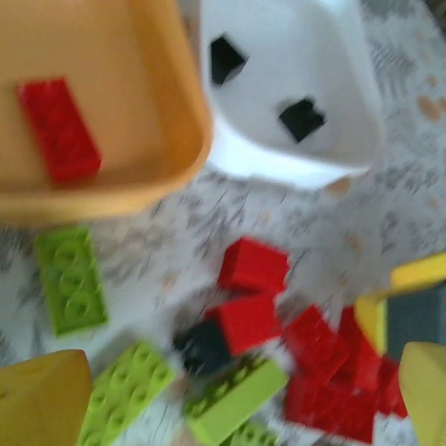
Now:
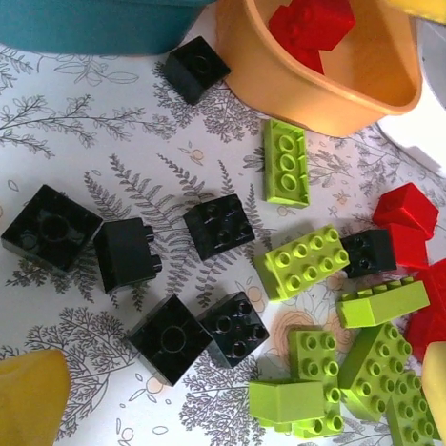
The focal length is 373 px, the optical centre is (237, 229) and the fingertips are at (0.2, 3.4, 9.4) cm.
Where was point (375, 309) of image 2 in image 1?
[209, 428]
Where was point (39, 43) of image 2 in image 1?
out of view
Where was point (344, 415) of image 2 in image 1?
out of view
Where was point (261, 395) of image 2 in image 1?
out of view
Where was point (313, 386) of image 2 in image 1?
out of view
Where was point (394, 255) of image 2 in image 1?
[228, 346]
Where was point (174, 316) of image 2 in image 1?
out of view
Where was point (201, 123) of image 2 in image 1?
out of view
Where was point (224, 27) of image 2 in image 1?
out of view
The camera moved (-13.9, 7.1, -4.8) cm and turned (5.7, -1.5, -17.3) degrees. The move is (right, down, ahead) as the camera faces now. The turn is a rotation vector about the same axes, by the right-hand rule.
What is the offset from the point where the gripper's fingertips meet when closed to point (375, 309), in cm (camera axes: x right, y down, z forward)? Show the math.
In image 1: (209, 428)
Lens distortion: small
Corrected for the turn = (209, 428) rotated by (-5.7, 1.5, 17.3) degrees = (150, 460)
Parallax in x = 150 - 375 = -225 px
Pixels from centre = 150 - 237 = -87 px
Depth = (focal length * move right - pixels from centre * move ahead) / parallax = (373 * (-13.9) - (-87) * (-4.8)) / (-225) = (-5184.7 - 417.6) / (-225) = -5602.3 / (-225) = 24.9 cm
Right of the camera = (x - centre x) * depth / focal length = (375 - 237) * 24.9 / 373 = 9.2 cm
Down from the camera = (y - centre y) * depth / focal length = (309 - 229) * 24.9 / 373 = 5.3 cm
Offset = (right, down, depth) - fingertips = (9.2, 5.3, 24.9) - (0.2, 3.4, 9.4) = (9.0, 1.9, 15.5) cm
Is that point where the fingertips would close? no
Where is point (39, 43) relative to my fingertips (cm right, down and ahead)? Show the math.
In image 1: out of view, so can't triangulate
Estimated depth ≈ 20.0 cm
Right of the camera ≈ -10.8 cm
Down from the camera ≈ -10.1 cm
Offset = (right, down, depth) - fingertips = (-10.8, -10.1, 20.0) - (0.2, 3.4, 9.4) = (-11.0, -13.5, 10.6) cm
Is that point where the fingertips would close? no
